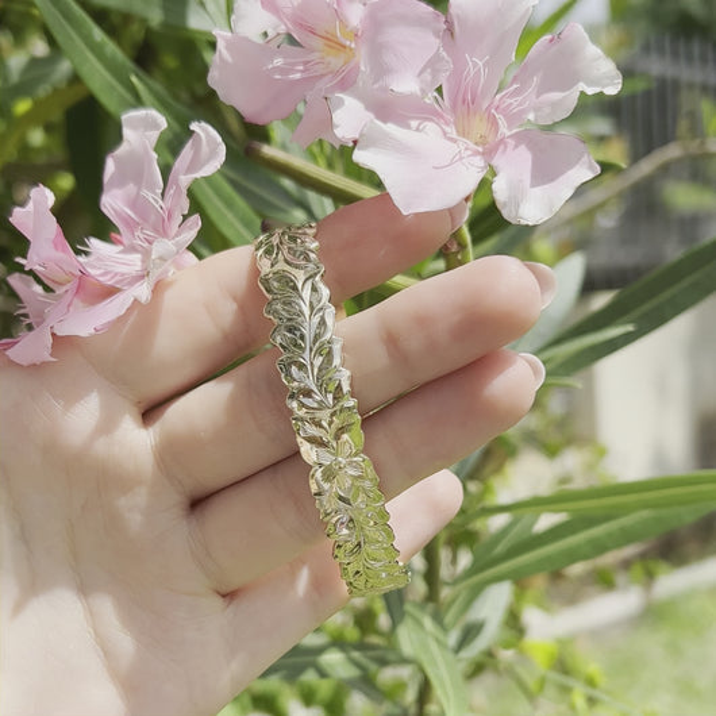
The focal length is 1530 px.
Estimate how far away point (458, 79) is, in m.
0.251
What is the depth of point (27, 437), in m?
0.281
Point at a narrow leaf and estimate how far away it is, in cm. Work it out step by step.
Location: (576, 543)
Endpoints: (454, 584), (711, 505)
Size in pixels = √((711 − 454)² + (584 − 505)²) = 269 px
Physical size ≈ 5.7 cm
Depth = focal length × physical size / size in pixels = 1530 × 5.7 / 269 = 32.4 cm
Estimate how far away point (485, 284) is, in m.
0.254
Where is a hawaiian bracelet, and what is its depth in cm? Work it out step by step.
Location: (326, 411)
Endpoints: (277, 230), (374, 592)
Size in pixels = √((374 − 277)² + (592 − 230)²) = 375 px
Physical size ≈ 6.5 cm
Depth = focal length × physical size / size in pixels = 1530 × 6.5 / 375 = 26.5 cm
